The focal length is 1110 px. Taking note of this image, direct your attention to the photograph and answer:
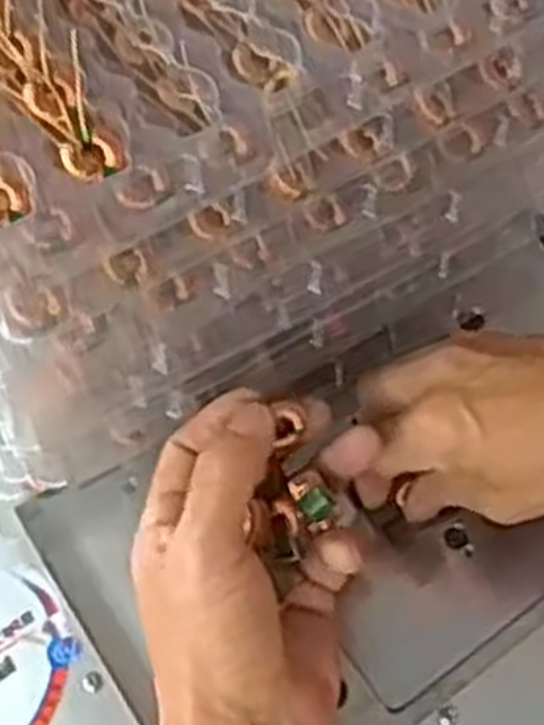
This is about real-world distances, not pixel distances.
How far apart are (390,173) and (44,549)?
217mm

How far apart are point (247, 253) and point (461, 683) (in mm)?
185

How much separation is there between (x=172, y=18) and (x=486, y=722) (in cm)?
29.4

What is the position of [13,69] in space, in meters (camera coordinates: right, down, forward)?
(-0.097, -0.109, 0.405)

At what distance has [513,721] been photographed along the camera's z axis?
1.435 feet

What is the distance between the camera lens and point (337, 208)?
453 mm

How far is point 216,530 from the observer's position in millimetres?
395

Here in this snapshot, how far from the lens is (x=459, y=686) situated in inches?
17.47

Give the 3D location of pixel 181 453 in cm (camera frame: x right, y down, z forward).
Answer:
(-3.5, 3.5, 44.9)

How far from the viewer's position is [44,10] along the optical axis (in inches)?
16.30

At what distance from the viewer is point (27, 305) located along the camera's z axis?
0.394 m

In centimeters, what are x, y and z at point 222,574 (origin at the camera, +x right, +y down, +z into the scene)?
(-1.7, 7.1, 39.4)

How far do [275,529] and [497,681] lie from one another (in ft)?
0.335

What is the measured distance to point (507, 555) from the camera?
1.671 ft

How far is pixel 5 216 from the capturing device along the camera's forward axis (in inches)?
14.73

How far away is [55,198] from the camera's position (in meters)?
0.392
